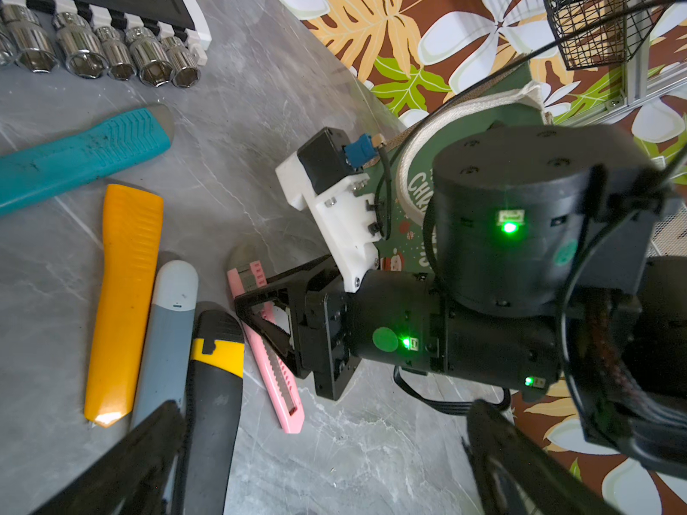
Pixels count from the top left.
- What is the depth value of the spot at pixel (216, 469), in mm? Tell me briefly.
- The depth of the spot at pixel (216, 469) is 185 mm.
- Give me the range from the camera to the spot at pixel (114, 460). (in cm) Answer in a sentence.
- Measured from the camera, the spot at pixel (114, 460) is 6 cm away.
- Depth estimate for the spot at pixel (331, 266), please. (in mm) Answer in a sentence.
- In this image, the depth of the spot at pixel (331, 266) is roughly 196 mm.
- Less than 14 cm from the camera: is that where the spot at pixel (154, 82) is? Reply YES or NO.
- NO
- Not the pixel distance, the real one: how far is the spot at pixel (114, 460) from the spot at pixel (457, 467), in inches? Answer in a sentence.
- In the real scene, the spot at pixel (114, 460) and the spot at pixel (457, 467) are separated by 20 in, point to point.
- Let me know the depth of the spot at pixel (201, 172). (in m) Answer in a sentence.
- The spot at pixel (201, 172) appears at a camera distance of 0.25 m.
